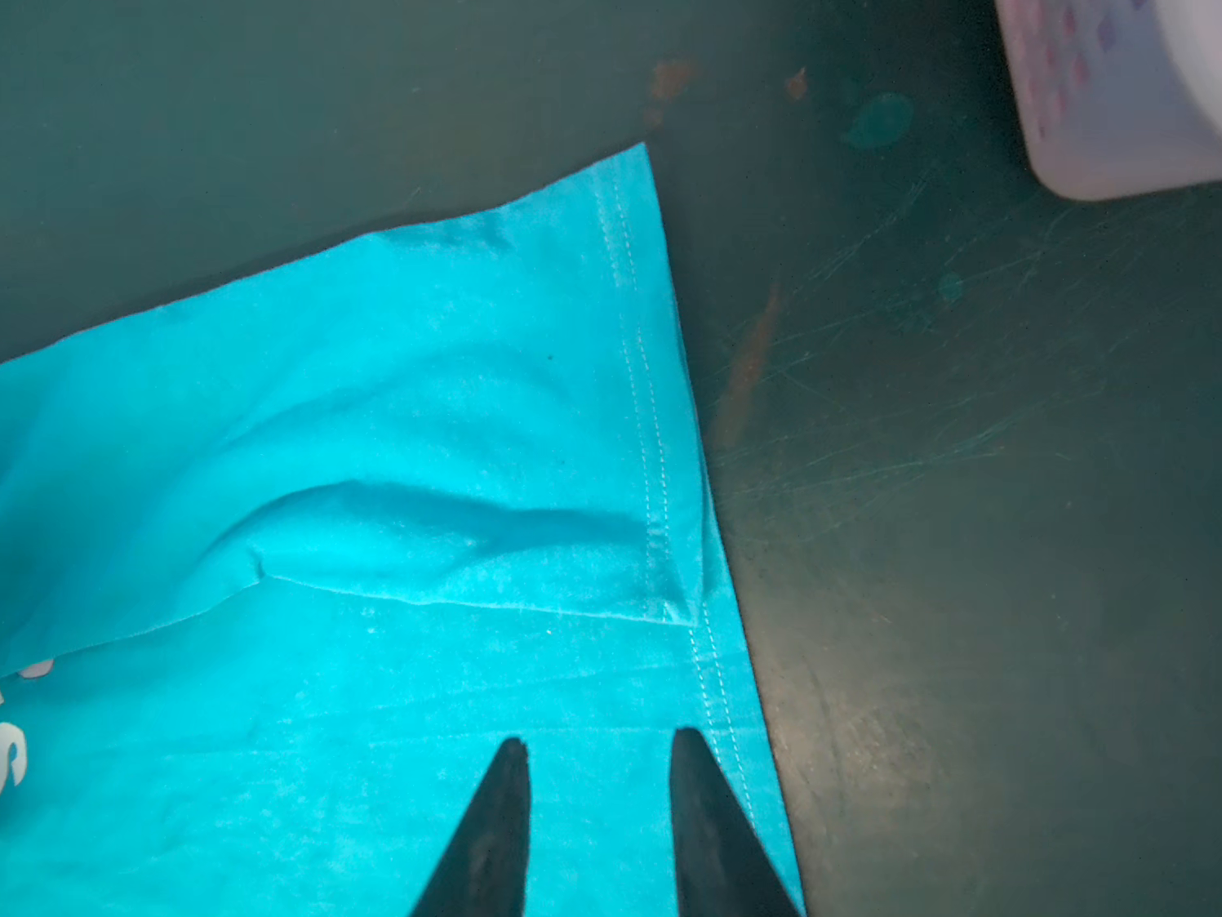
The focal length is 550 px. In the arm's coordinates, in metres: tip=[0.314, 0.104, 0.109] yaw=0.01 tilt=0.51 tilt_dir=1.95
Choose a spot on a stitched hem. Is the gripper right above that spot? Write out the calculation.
Stitched hem: at (657, 474)
Going straight down, the gripper lands at: (636, 617)
Gap right in the image ≈ 0.007 m
Gap up in the image ≈ 0.046 m
Image right, in the arm's axes = (cos(yaw), sin(yaw)) = (cos(0.01), sin(0.01)) = (1.000, 0.010)
Image up, in the arm's axes = (-sin(yaw), cos(yaw)) = (-0.010, 1.000)
Move = gap right × image right + gap up × image up = 0.007 × (1.000, 0.010) + 0.046 × (-0.010, 1.000) = (0.007, 0.046) m
Target = tip + move = (0.314, 0.104) + (0.007, 0.046) = (0.321, 0.150) m
Length of the move = √(0.007² + 0.046²) = 0.047 m
Lined up (within 0.02 m)? 0.047 ≥ 0.02, so no
